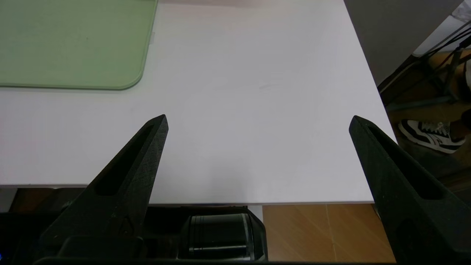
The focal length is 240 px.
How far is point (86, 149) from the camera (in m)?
0.32
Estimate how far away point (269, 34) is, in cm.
46.1
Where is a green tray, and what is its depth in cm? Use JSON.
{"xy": [74, 41], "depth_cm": 40.1}
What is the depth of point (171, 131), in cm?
34.5
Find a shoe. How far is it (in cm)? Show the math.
Pixel: (429, 133)
Edge pixels: (427, 147), (434, 123)
Apparent span = sqrt((434 - 427)^2 + (147 - 123)^2) = 25 px
Physical span: about 12.7 cm
Distance from the camera = focal length * physical span / apparent span = 240 * 12.7 / 25 = 121.9 cm
